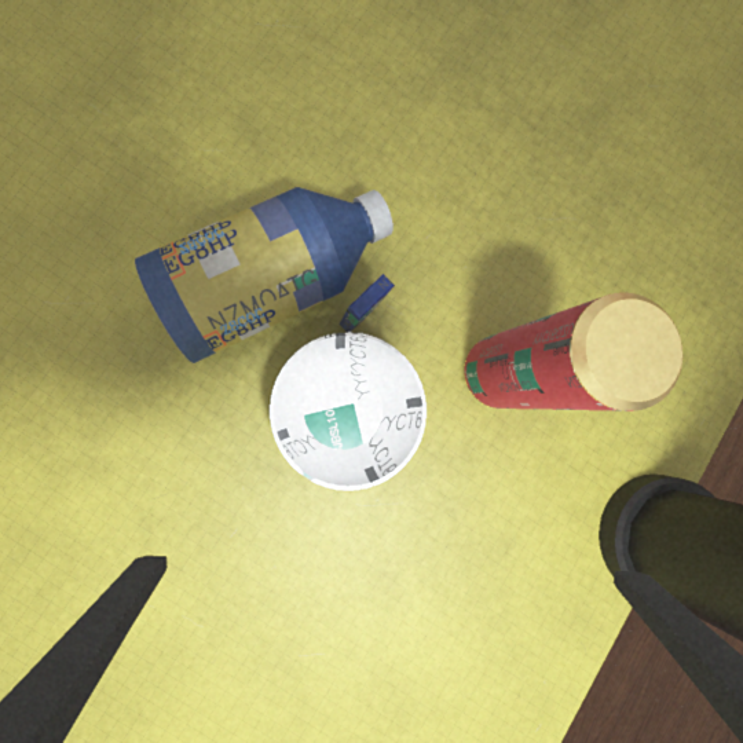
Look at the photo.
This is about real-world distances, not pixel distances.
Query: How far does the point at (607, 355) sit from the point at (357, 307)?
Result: 13 centimetres
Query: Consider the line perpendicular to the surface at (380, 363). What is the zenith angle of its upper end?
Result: 61°
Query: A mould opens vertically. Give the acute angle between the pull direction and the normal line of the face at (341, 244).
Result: 46°
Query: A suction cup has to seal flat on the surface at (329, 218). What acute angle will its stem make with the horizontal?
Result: 54°
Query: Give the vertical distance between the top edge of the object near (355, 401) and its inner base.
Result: 4 centimetres
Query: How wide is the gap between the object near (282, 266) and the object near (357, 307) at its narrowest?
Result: 1 centimetre
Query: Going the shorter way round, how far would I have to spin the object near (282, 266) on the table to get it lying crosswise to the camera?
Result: 27°
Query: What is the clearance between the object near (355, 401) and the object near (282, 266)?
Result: 2 centimetres
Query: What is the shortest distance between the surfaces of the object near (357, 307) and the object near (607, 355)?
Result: 7 centimetres
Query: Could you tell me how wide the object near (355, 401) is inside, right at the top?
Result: 9 centimetres
